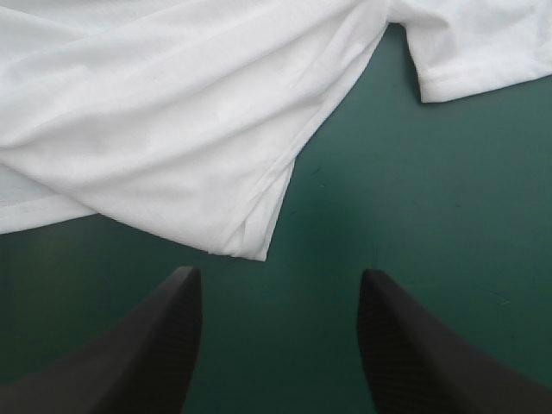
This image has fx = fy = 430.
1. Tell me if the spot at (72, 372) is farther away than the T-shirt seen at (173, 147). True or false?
false
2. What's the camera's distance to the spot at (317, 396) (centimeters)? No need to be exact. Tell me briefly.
The camera is 27 centimeters from the spot at (317, 396).
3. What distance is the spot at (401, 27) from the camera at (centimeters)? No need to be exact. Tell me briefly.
Roughly 26 centimeters from the viewpoint.
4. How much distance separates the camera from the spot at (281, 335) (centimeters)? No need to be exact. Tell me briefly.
27 centimeters, roughly.
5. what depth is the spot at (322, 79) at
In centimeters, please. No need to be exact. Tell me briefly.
Approximately 26 centimeters.
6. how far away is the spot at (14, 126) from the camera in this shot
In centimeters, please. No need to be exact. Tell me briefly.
That's 28 centimeters.
